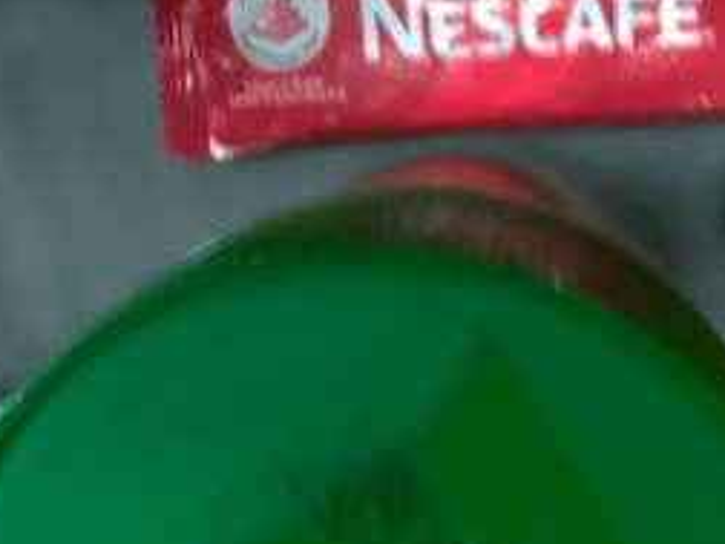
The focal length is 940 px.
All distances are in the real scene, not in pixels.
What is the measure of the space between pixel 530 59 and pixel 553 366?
0.080m

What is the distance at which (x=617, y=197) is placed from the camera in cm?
13.6

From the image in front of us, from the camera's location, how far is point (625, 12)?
12.3 cm

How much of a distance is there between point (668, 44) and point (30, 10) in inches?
3.76

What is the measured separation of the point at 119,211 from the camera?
6.02 inches

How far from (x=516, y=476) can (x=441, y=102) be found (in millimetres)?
82

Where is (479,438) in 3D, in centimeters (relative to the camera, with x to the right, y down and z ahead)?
(0.7, 1.0, 5.7)

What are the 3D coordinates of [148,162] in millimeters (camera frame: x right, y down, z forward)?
(-32, -17, 150)

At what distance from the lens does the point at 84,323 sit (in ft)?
0.519

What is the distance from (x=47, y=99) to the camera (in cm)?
15.1

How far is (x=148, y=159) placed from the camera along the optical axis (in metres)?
0.150

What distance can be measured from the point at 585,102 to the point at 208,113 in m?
0.054

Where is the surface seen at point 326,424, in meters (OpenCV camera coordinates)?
(-0.002, 0.009, 0.058)

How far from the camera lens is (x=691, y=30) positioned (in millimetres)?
121

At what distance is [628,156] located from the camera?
135 mm

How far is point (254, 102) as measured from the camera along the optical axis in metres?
0.137

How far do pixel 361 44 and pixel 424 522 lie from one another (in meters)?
0.087
